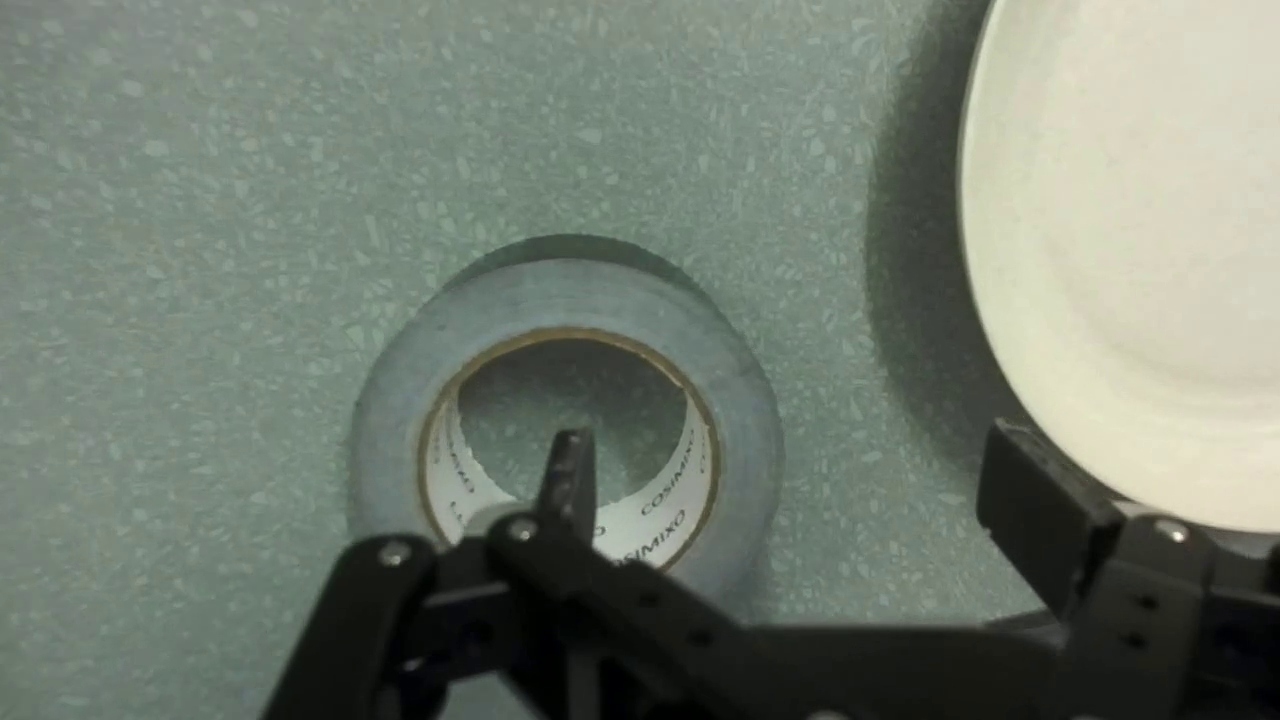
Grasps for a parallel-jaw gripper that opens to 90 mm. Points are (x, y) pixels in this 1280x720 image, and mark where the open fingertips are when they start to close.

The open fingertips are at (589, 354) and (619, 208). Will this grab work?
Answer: Yes

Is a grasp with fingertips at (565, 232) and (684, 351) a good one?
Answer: No

